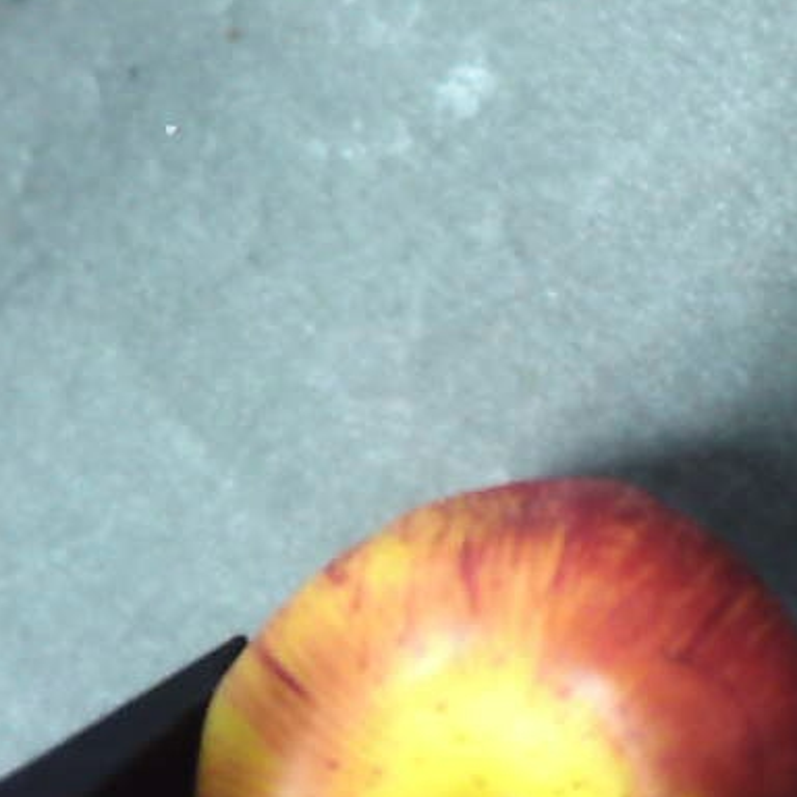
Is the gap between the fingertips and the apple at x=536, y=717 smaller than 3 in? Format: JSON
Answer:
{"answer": true}
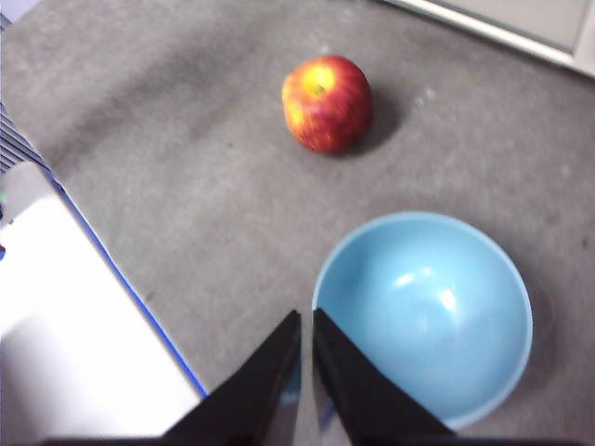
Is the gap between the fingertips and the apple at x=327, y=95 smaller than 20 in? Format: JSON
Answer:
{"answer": true}
